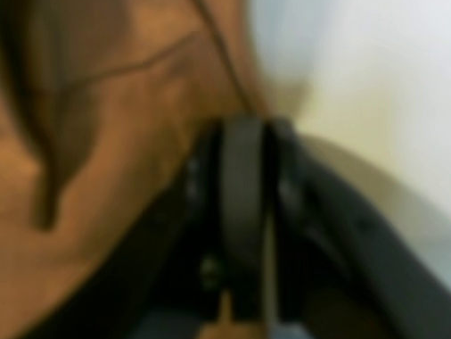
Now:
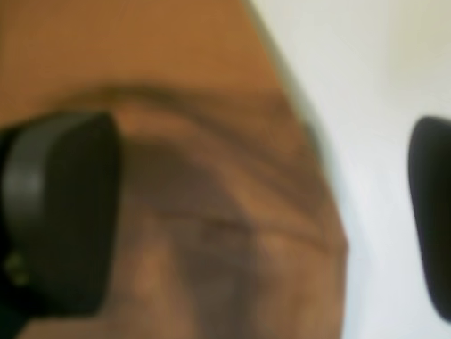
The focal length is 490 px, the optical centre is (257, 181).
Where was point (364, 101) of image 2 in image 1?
out of view
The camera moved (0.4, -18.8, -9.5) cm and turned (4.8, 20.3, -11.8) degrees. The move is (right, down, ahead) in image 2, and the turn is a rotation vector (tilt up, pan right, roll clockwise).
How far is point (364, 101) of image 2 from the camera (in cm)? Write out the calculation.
Same point in image 1: out of view, so can't triangulate
Depth by eye ~ 15.5 cm
